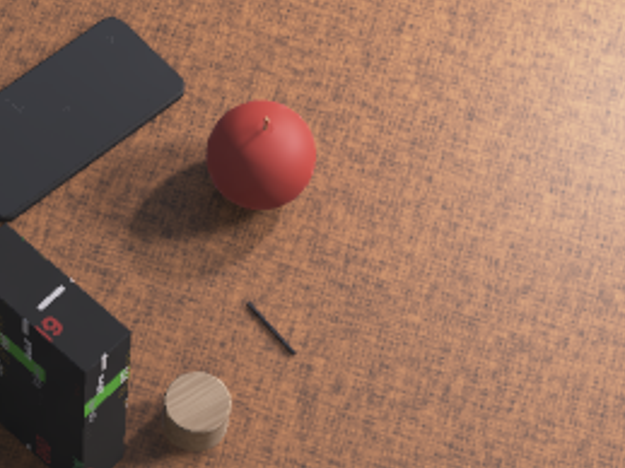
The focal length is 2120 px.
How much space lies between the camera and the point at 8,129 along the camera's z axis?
4.373ft

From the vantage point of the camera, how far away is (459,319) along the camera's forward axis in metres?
1.309

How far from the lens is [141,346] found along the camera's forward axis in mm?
1277

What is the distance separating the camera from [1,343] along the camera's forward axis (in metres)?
1.144

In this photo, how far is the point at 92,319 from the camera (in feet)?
3.601

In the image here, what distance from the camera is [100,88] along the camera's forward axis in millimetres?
1355

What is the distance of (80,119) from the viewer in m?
1.342
